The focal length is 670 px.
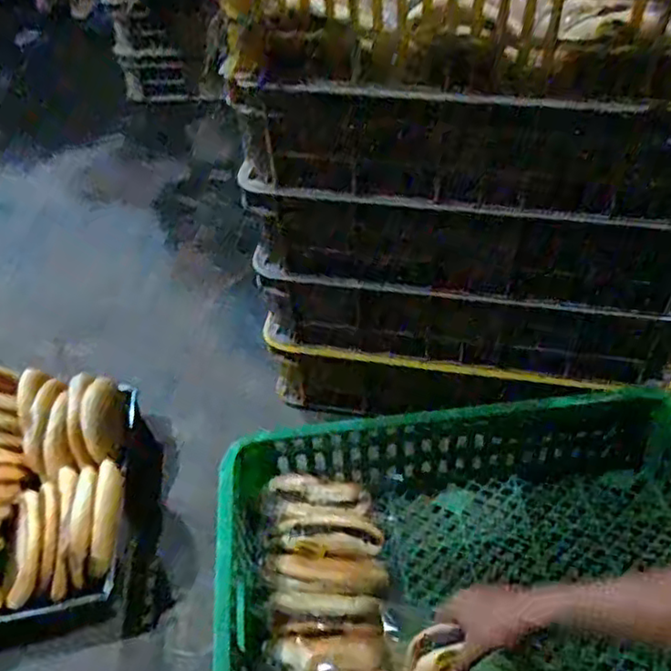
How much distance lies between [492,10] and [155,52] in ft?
4.684

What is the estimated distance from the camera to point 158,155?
1669 millimetres

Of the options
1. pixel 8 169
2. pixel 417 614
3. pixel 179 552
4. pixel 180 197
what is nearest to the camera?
pixel 417 614

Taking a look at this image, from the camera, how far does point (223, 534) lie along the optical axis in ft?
2.561

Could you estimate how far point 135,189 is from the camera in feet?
5.537

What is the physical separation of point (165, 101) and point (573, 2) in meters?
1.562

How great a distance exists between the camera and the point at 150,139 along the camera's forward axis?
1.679m

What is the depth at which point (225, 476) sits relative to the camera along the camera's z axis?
2.766 feet

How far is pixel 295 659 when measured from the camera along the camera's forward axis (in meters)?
0.718

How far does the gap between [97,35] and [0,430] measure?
148.3 centimetres

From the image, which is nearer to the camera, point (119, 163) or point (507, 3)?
point (507, 3)

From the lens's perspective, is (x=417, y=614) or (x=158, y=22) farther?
(x=158, y=22)

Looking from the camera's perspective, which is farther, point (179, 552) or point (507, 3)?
point (179, 552)

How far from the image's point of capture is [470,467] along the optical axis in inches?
36.90

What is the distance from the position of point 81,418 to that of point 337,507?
0.372 meters

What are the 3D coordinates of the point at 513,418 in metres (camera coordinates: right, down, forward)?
(0.248, 0.117, 0.908)

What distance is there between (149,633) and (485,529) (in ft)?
1.493

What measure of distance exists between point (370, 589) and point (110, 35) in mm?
1743

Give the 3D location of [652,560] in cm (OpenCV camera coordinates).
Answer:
(41.6, 29.5, 84.0)

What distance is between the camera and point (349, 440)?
2.947ft

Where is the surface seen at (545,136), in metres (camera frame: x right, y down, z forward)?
(0.222, -0.209, 0.702)

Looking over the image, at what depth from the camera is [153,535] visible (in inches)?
35.50

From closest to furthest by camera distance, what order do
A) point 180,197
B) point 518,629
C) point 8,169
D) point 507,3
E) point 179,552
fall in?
point 518,629, point 507,3, point 179,552, point 180,197, point 8,169
